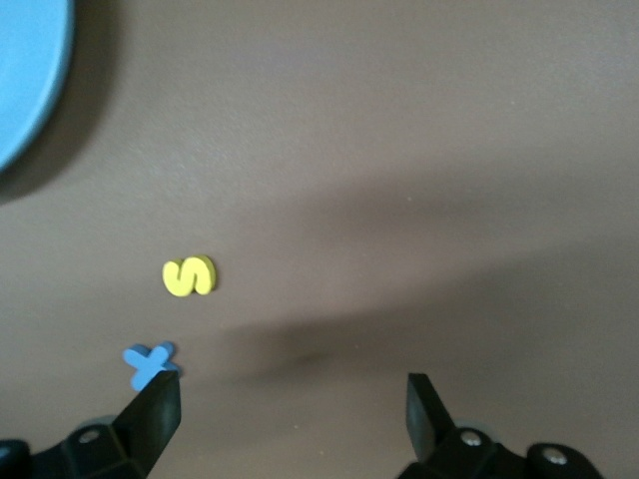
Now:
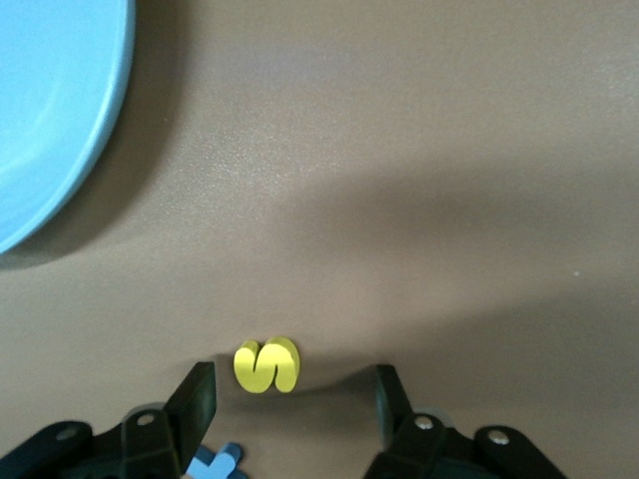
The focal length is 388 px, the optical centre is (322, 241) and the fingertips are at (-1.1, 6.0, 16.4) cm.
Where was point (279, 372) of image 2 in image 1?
[198, 279]
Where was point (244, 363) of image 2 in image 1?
[170, 274]
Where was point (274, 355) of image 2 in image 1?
[193, 266]
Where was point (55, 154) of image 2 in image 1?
[8, 116]
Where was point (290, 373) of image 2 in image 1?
[206, 280]
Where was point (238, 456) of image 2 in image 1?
[170, 350]
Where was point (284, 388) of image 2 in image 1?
[202, 292]
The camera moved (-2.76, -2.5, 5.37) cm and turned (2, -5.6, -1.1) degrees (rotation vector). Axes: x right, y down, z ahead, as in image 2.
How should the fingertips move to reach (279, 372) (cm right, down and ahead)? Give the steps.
Same point in image 1: (198, 279)
Lens distortion: small
Corrected for the turn = (198, 279) rotated by (-2, 5.6, 1.1) degrees = (237, 290)
Parallax in y = 290 - 372 = -82 px
Pixels from centre = 290 - 241 = 49 px
Depth = (focal length * move down - pixels from centre * move ahead) / parallax = (388 * (-2.5) - 49 * 5.37) / (-82) = (-970 - 263.13) / (-82) = -1233.13 / (-82) = 15.0 cm
Right of the camera = (x - centre x) * depth / focal length = (279 - 322) * 15.0 / 388 = -1.7 cm
Down from the camera = (y - centre y) * depth / focal length = (372 - 241) * 15.0 / 388 = 5.1 cm
Offset = (right, down, depth) - fingertips = (-1.7, 5.1, 15.0) - (-1.1, 6.0, 16.4) = (-0.6, -0.9, -1.4) cm
Between the fingers? maybe
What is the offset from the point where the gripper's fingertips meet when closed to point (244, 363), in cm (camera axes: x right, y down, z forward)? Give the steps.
Same point in image 1: (170, 274)
Lens distortion: small
Corrected for the turn = (170, 274) rotated by (-2, 5.6, 1.1) degrees = (211, 284)
Parallax in y = 284 - 363 = -79 px
Pixels from centre = 284 - 241 = 43 px
Depth = (focal length * move down - pixels from centre * move ahead) / parallax = (388 * (-2.5) - 43 * 5.37) / (-79) = (-970 - 230.91) / (-79) = -1200.91 / (-79) = 15.2 cm
Right of the camera = (x - centre x) * depth / focal length = (244 - 322) * 15.2 / 388 = -3.1 cm
Down from the camera = (y - centre y) * depth / focal length = (363 - 241) * 15.2 / 388 = 4.8 cm
Offset = (right, down, depth) - fingertips = (-3.1, 4.8, 15.2) - (-1.1, 6.0, 16.4) = (-2.0, -1.2, -1.2) cm
Between the fingers? maybe
